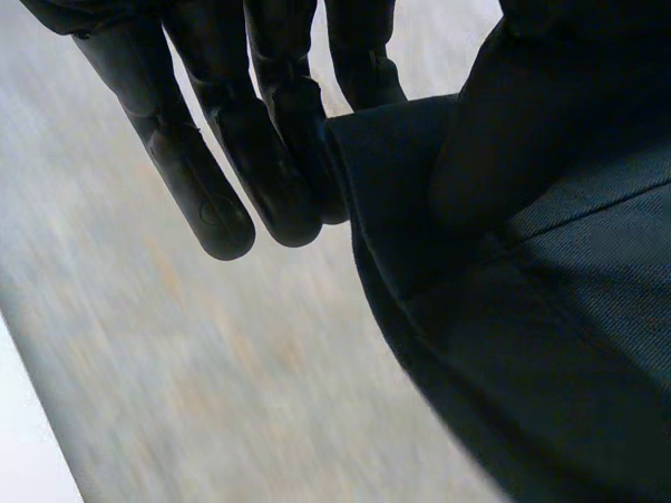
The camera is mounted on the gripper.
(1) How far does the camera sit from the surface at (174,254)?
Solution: 0.639 meters
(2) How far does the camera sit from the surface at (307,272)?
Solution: 0.643 meters
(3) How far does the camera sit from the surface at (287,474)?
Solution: 0.589 meters
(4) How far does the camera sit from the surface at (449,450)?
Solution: 0.601 meters
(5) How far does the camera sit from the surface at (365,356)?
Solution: 0.623 meters
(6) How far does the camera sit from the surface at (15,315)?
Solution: 0.617 meters
